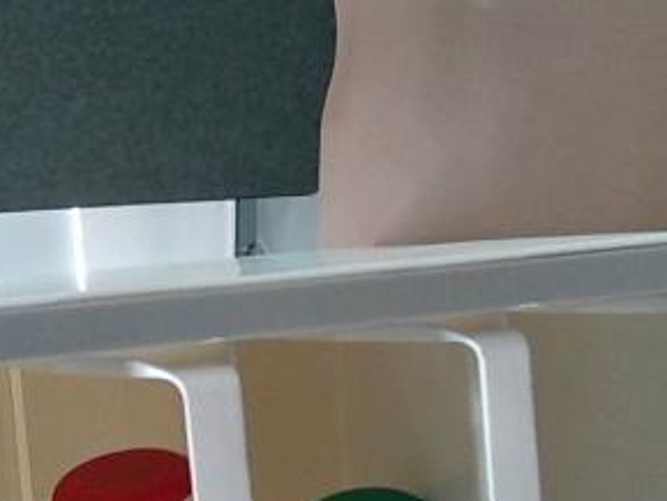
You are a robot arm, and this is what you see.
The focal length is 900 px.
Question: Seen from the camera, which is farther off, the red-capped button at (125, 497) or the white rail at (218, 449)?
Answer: The red-capped button is more distant.

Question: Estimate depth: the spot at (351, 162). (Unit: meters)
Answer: Somewhere near 0.577 m.

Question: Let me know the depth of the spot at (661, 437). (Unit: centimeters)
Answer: That's 24.9 cm.

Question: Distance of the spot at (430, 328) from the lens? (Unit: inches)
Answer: I'd say 8.1 in.

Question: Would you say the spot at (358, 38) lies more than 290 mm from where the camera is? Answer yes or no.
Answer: yes

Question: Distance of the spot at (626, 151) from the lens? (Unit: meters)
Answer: Somewhere near 0.312 m.

